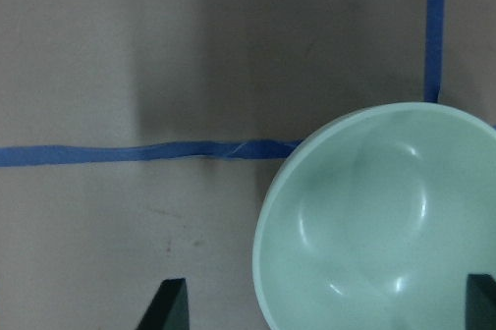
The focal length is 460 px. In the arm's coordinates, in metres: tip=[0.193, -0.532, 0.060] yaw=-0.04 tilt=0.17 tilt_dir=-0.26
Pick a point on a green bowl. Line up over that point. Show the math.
Green bowl: pixel (402, 199)
Spot straight below the gripper: (294, 225)
Offset right in the picture ≈ 0.056 m
Offset up in the picture ≈ 0.007 m
Picture right, in the arm's axes = (cos(yaw), sin(yaw)) = (cos(-0.04), sin(-0.04)) = (0.999, -0.040)
Picture up, in the arm's axes = (-sin(yaw), cos(yaw)) = (0.040, 0.999)
Move = offset right × picture right + offset up × picture up = 0.056 × (0.999, -0.040) + 0.007 × (0.040, 0.999) = (0.056, 0.005) m
Target = tip + move = (0.193, -0.532) + (0.056, 0.005) = (0.249, -0.527) m
Distance to move = √(0.056² + 0.005²) = 0.056 m
Lined up to begin with (within 0.02 m)? 0.056 ≥ 0.02, so no
